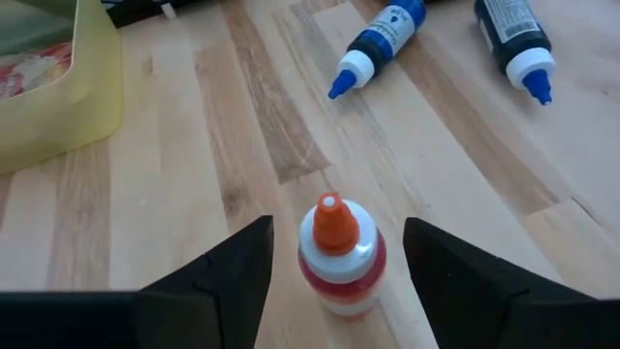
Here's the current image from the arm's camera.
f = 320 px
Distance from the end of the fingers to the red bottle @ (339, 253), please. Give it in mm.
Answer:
11mm
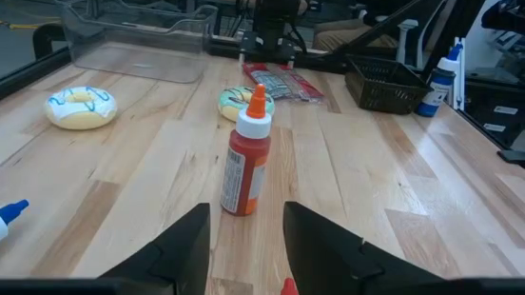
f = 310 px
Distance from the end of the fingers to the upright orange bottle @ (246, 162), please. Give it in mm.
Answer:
143mm
